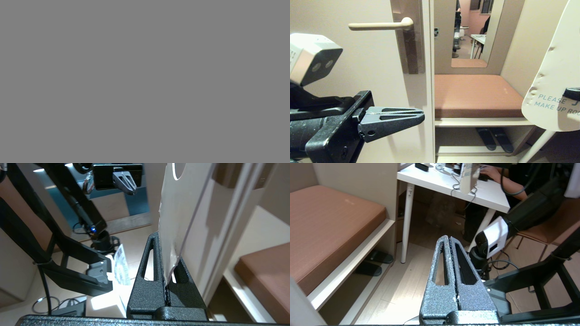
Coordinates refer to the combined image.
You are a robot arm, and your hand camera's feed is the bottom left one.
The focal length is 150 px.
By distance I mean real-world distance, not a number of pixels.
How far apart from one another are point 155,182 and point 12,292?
1277mm

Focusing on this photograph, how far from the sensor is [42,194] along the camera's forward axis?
122.3 cm

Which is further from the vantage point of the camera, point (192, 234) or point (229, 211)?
point (192, 234)

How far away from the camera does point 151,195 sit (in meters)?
1.108

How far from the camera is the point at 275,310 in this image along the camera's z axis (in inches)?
18.92

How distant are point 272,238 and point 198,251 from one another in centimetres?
37.8

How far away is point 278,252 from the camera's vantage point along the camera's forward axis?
0.556 meters

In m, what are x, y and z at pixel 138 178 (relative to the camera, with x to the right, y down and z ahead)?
(-0.016, -0.160, 0.342)

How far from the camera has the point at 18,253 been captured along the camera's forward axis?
115.7cm

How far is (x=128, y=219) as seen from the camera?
5.543 ft

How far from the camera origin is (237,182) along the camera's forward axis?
1.025ft

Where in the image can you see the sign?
(178, 214)

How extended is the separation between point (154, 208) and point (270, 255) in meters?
0.794

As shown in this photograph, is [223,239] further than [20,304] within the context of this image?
No

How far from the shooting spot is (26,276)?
1.186 meters

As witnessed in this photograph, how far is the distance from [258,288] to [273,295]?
0.169 ft

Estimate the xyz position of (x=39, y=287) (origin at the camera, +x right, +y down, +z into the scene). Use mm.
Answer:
(-856, 339, 1181)
